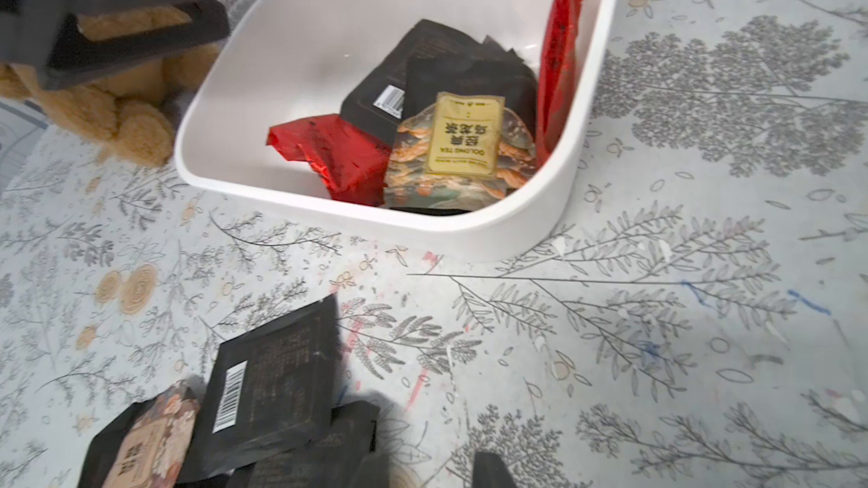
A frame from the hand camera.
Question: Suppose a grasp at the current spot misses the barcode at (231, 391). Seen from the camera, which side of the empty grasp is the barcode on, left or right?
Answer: left

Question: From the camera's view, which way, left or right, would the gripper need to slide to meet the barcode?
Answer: left

